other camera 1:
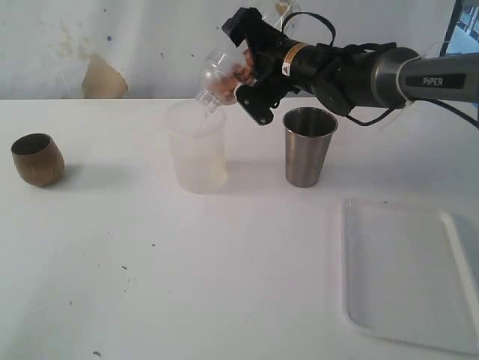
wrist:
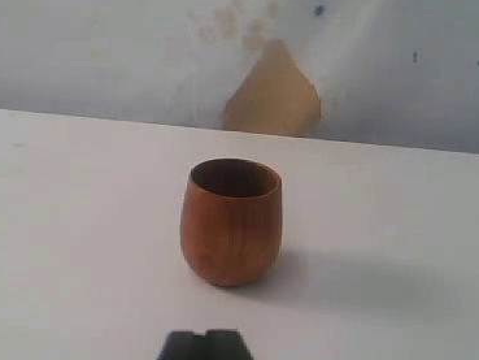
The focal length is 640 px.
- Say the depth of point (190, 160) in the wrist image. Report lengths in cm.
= 66.3
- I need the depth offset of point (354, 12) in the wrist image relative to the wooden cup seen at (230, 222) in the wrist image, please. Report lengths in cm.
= 27.6
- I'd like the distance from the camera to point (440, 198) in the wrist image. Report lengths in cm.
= 62.9
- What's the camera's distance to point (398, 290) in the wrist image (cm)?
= 47.7
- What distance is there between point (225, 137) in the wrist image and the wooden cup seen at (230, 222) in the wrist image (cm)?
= 32.1
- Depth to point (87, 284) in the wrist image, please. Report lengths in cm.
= 44.4
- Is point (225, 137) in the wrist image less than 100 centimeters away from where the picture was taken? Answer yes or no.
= Yes.
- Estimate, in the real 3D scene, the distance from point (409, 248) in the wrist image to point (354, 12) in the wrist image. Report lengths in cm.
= 28.6
